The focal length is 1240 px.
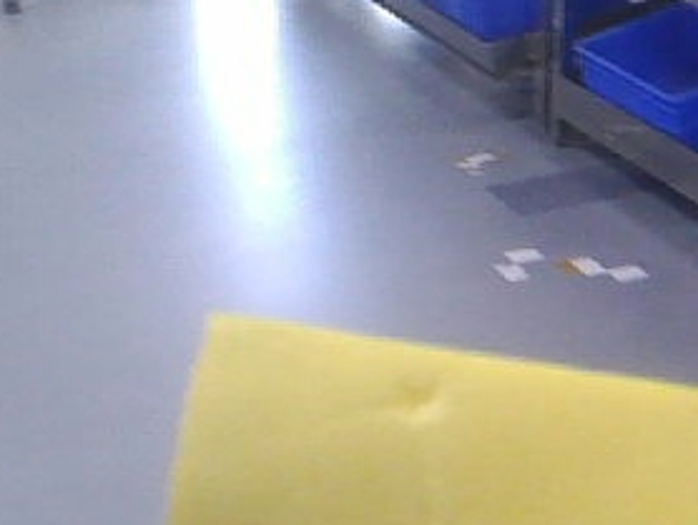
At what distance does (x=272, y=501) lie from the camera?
0.309ft

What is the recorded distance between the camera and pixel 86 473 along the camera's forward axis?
1.898 metres

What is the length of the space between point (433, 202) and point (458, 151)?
0.282 meters

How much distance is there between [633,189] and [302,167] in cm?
75.5

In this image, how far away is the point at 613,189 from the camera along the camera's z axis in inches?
104.35

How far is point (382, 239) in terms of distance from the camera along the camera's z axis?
2.527m

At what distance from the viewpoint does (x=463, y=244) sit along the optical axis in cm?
247.8

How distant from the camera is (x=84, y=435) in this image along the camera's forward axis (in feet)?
6.514

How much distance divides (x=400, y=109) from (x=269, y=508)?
10.207 feet

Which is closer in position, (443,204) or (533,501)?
(533,501)

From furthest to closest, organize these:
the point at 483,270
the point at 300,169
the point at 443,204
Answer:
1. the point at 300,169
2. the point at 443,204
3. the point at 483,270

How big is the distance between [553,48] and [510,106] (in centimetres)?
31.9

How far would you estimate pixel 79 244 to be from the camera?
2590 millimetres

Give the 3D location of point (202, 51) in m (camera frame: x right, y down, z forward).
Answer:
(-0.415, -0.605, 3.670)

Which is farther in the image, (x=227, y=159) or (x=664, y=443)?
(x=227, y=159)

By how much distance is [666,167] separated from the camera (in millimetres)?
2442

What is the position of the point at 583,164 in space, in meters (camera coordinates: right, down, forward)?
(0.530, -0.222, 2.782)

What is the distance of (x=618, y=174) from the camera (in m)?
2.727

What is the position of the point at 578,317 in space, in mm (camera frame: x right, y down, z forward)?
(408, 98, 2186)

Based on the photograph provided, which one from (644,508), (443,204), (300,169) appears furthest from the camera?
(300,169)

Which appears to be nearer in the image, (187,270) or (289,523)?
(289,523)

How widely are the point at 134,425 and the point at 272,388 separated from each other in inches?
76.76

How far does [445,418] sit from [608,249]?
2370 mm
